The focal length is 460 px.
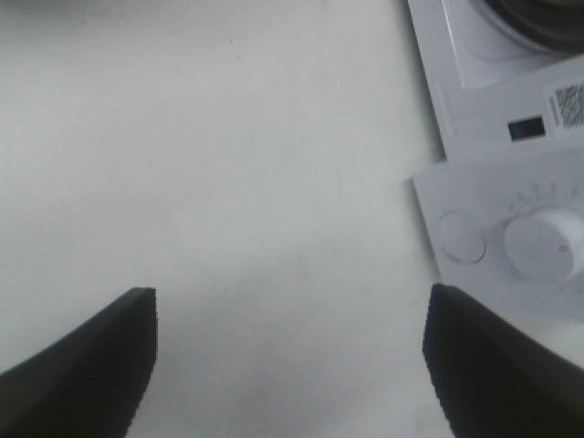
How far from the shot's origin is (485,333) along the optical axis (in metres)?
0.092

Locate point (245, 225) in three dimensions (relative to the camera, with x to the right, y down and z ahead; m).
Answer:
(-0.026, 0.014, 0.254)

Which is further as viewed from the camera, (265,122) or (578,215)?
(265,122)

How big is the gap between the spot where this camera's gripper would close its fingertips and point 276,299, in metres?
0.142

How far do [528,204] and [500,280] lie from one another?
50 millimetres

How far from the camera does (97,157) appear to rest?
22.5cm

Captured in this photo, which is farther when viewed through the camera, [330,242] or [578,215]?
[330,242]

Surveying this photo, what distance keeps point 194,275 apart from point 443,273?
0.157m

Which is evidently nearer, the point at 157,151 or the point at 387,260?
the point at 157,151

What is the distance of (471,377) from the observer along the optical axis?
9.7cm

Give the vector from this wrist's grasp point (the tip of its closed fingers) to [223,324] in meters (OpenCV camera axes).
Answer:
(-0.037, 0.035, 0.123)

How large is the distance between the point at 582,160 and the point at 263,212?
6.18 inches

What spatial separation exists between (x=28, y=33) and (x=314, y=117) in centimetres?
15.5

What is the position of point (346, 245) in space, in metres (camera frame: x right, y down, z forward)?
(0.034, 0.028, 0.288)

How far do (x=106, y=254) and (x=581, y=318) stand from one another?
0.747 ft

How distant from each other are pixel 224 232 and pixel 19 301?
98 millimetres

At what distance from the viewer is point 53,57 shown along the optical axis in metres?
0.225

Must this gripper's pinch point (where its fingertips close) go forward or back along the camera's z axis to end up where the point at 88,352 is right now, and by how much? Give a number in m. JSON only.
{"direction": "back", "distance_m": 0.037}

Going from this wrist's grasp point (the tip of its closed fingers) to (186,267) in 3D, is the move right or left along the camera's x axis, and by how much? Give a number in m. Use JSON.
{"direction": "left", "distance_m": 0.054}

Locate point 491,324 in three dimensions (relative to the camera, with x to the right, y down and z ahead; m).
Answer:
(0.041, 0.026, 0.095)

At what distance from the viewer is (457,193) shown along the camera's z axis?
0.871 ft

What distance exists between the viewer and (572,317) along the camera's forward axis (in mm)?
222

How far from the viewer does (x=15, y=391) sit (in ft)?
0.232

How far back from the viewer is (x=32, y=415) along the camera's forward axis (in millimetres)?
64

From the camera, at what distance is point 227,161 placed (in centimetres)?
25.1
